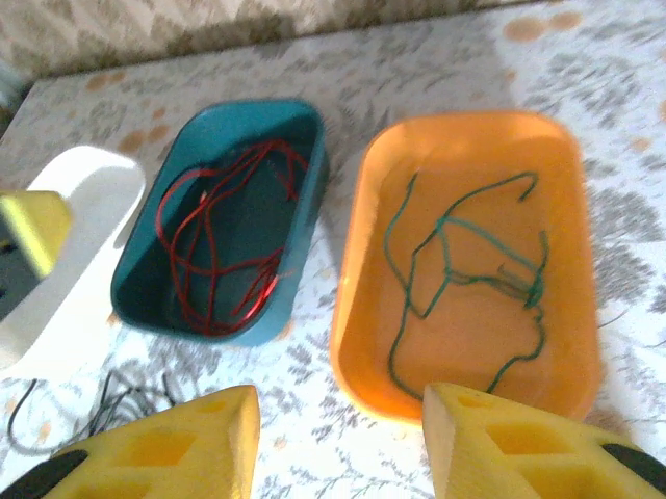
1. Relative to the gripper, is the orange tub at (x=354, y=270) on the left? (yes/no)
No.
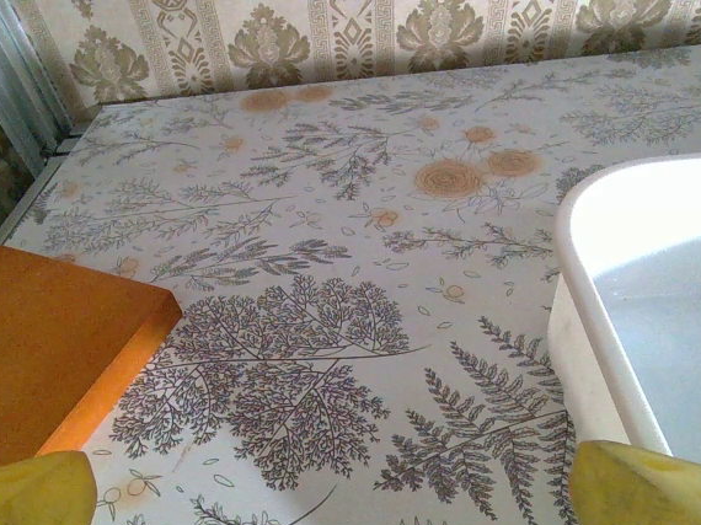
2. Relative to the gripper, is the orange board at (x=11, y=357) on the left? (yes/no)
Yes.
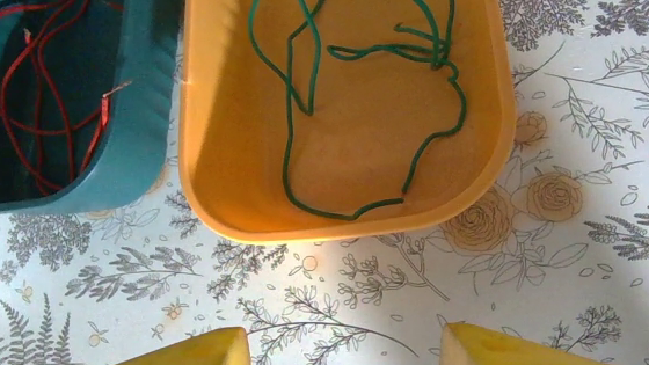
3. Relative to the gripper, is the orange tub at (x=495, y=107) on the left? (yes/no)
No.
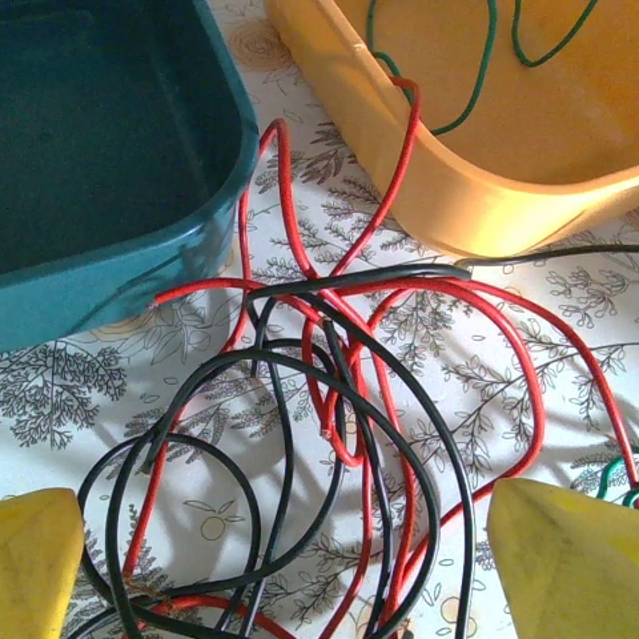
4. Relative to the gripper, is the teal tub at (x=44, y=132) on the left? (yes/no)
Yes.
